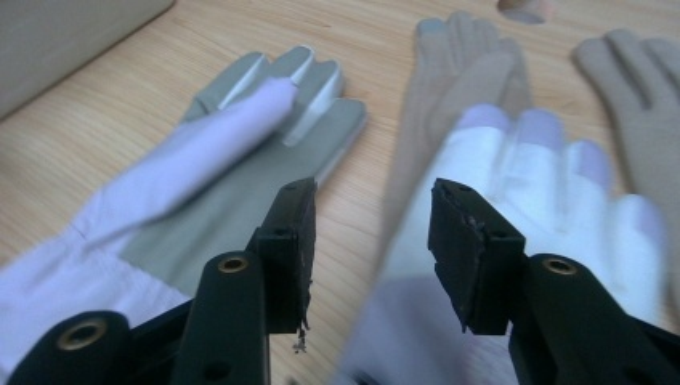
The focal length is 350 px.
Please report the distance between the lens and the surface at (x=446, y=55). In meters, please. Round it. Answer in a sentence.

The surface at (x=446, y=55) appears at a camera distance of 0.26 m.

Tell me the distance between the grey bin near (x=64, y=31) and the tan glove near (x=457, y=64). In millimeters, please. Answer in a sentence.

The direct distance between the grey bin near (x=64, y=31) and the tan glove near (x=457, y=64) works out to 305 mm.

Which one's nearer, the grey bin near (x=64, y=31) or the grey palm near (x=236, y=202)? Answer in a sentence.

In the comparison between the grey bin near (x=64, y=31) and the grey palm near (x=236, y=202), the closer to the camera is the grey palm.

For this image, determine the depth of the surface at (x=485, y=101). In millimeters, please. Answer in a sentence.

The surface at (x=485, y=101) sits 223 mm from the camera.

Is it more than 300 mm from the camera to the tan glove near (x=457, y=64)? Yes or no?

no

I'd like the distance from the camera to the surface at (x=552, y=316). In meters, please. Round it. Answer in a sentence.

From the lens, the surface at (x=552, y=316) is about 0.06 m away.

